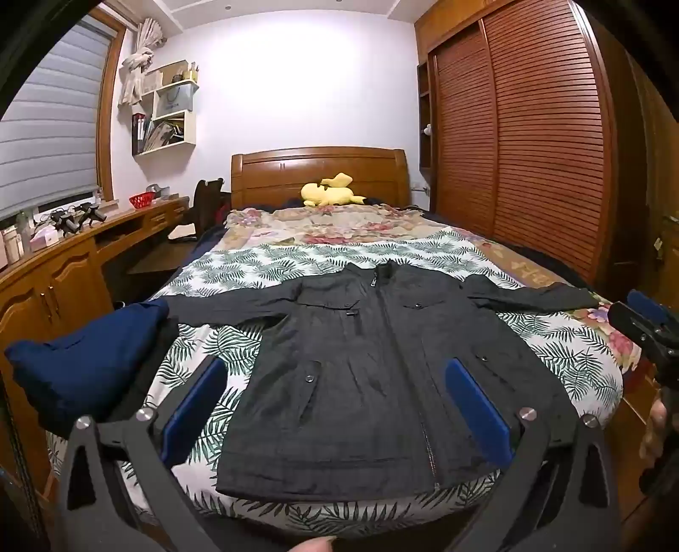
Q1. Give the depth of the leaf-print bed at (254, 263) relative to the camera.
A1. 91.8 centimetres

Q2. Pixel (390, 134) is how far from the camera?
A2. 198.4 centimetres

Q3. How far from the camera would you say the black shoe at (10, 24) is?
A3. no black shoe in this image

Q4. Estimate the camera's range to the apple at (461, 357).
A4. no apple in this image

